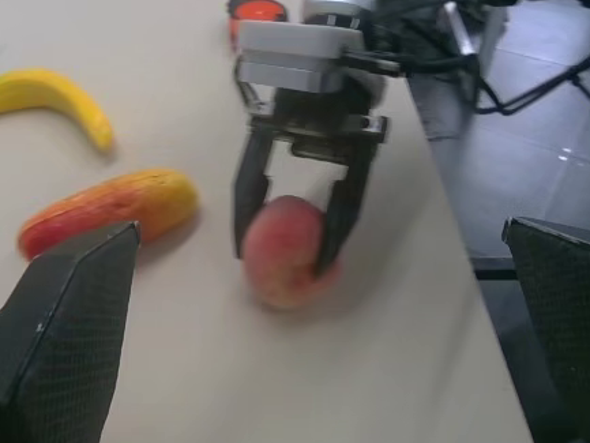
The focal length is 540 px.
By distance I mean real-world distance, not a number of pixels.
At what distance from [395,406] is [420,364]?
0.028 meters

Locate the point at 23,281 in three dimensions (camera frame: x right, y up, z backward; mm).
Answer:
(-37, -8, -71)

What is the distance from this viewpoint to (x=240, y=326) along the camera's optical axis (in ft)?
0.994

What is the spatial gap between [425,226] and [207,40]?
0.310 m

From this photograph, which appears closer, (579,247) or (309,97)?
(579,247)

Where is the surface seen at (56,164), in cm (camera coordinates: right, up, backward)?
(-18.7, 4.5, -40.9)

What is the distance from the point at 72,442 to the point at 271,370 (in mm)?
223

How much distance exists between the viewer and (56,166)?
1.332 ft

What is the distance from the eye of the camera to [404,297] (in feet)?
1.031

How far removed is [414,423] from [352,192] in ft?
0.381

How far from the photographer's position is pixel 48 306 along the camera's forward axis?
0.065 metres

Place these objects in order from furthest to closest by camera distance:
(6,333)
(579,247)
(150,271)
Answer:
(150,271), (579,247), (6,333)

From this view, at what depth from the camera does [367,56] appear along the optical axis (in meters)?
0.237

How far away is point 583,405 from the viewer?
0.081 meters

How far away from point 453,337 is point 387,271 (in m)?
0.053

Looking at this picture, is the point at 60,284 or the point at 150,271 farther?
the point at 150,271

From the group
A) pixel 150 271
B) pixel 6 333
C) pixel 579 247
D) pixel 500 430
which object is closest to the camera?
pixel 6 333

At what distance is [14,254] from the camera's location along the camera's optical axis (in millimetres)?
349

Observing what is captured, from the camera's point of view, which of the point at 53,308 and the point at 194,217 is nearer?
the point at 53,308

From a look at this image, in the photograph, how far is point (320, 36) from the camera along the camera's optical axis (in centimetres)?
22.6

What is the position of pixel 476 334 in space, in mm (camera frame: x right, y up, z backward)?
(96, -60, -297)

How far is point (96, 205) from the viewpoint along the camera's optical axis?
30.8cm

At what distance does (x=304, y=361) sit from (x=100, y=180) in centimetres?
20.9
